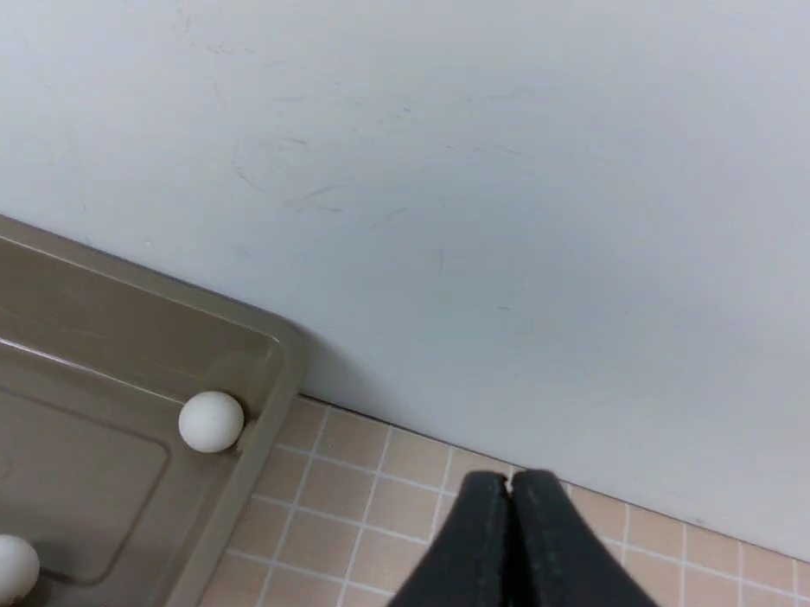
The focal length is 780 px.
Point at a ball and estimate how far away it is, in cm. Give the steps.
Location: (210, 420)
Edge pixels: (179, 422), (243, 422)
Size in the image = 243 - 179 = 64 px
Real size ~ 3.9 cm
Distance from the camera = focal length * real size / size in the image = 780 * 3.9 / 64 = 47.5 cm
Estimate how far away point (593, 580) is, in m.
0.084
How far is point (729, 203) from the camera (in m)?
0.365
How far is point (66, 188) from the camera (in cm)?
45.1
